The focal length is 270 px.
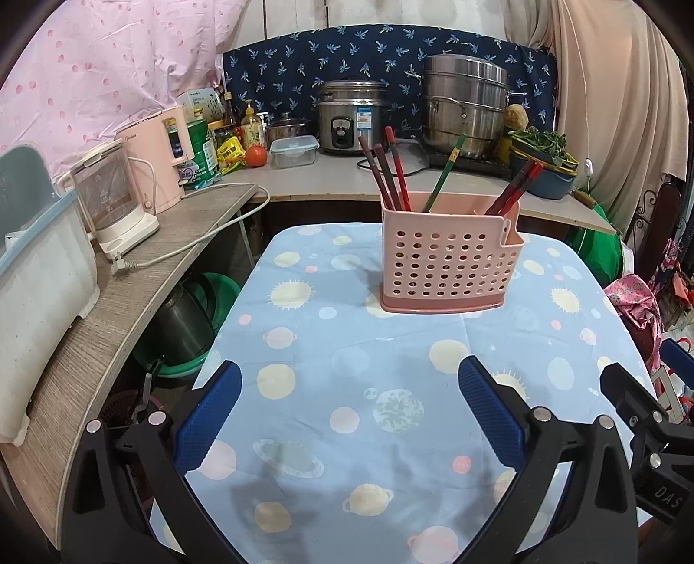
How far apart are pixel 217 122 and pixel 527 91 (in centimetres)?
126.0

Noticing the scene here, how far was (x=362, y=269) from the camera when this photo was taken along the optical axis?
16.90 inches

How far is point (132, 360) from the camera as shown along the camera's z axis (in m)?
0.49

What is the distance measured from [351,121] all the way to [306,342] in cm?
69.3

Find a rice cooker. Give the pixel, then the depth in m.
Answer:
(347, 117), 0.710 m

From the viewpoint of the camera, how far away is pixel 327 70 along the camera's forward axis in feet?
2.71

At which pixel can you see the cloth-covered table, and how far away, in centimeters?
[347,434], 23.4 centimeters

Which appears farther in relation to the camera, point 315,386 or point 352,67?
point 352,67

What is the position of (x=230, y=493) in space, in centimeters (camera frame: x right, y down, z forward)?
(-11.4, 20.5, 17.8)

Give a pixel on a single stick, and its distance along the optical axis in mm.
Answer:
[443, 175], 289 mm

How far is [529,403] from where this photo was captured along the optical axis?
229 mm

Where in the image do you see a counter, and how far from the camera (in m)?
(329, 184), 0.625 m

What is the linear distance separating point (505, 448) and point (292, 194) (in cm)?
61.4

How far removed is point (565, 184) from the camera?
0.55m

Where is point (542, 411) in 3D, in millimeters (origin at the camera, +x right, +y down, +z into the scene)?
(63, 42, 61)

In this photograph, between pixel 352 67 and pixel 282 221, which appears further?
pixel 352 67

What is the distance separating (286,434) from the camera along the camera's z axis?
0.766 feet

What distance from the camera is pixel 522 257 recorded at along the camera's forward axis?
0.43 m

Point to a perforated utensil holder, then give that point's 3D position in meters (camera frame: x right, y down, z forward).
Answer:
(446, 264), at (0.117, -0.020, 0.300)

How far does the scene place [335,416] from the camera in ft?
0.82

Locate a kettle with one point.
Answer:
(115, 204)

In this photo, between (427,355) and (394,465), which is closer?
(394,465)

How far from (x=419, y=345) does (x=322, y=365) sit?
0.12 m
